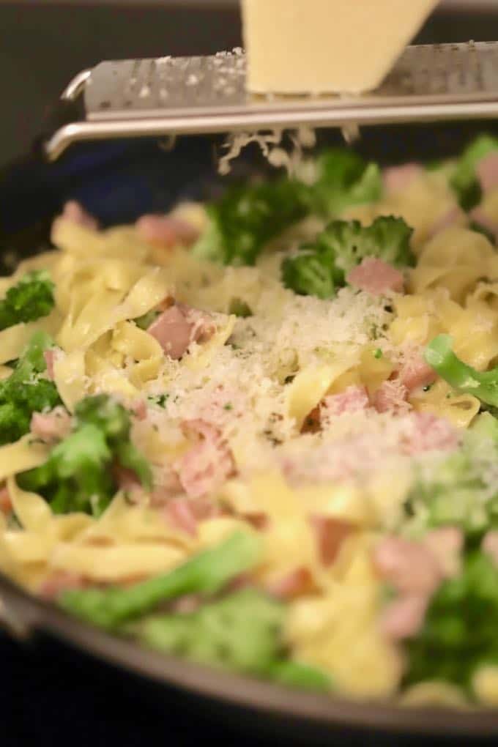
Depth of the surface at (297,627) from the viewer? Use inches.
Answer:
14.5 inches.
What's the distance from my viewpoint to the pink ham piece seen at (203,461)? Use inches.
Answer:
17.1 inches.
I want to know how far the green broccoli seen at (165,584) is from the camera. Use inches.
Answer:
15.0 inches.
The surface at (294,10) is how far from the camera? Use inches.
Answer:
16.2 inches.
What depth does the camera see the surface at (444,86) at? Use inches.
Answer:
16.6 inches.
For this image, determine the depth of the surface at (171,99). Use inches.
Answer:
16.6 inches.
Tell me how far it is between the green broccoli seen at (165,584) and the pink ham piece seen at (203,461). Use inches.
Answer:
2.5 inches.
